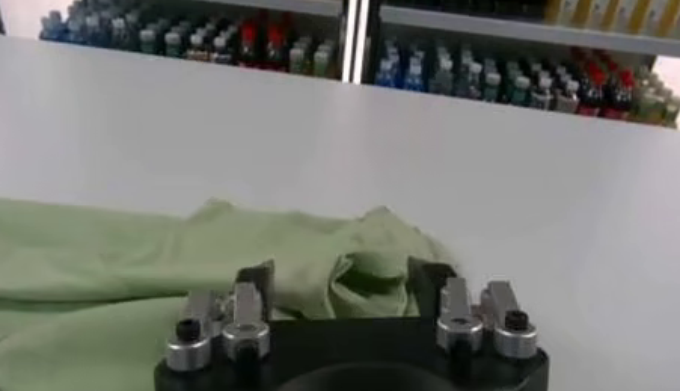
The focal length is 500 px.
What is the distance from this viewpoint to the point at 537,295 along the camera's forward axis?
327 mm

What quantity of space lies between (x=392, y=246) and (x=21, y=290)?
0.221 metres

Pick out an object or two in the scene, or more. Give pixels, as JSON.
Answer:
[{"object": "shirt", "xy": [349, 269]}]

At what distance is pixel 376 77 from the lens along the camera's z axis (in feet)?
4.625

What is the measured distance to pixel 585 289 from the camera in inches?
13.22

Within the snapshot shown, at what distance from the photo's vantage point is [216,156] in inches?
17.31

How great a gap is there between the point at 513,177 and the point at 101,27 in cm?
136.8

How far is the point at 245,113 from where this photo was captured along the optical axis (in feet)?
1.686

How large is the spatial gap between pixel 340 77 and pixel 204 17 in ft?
1.971

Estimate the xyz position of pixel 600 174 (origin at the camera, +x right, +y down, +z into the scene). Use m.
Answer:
(0.252, -0.020, 0.475)

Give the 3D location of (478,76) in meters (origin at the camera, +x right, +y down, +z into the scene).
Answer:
(0.390, -0.334, 1.393)

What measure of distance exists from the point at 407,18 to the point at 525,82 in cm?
37.2

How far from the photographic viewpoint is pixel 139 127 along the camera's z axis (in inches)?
18.46

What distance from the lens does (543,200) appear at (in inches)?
16.84

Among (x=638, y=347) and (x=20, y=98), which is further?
(x=20, y=98)

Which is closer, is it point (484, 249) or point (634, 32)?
point (484, 249)

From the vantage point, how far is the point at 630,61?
5.082 feet

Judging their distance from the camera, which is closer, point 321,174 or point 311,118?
point 321,174
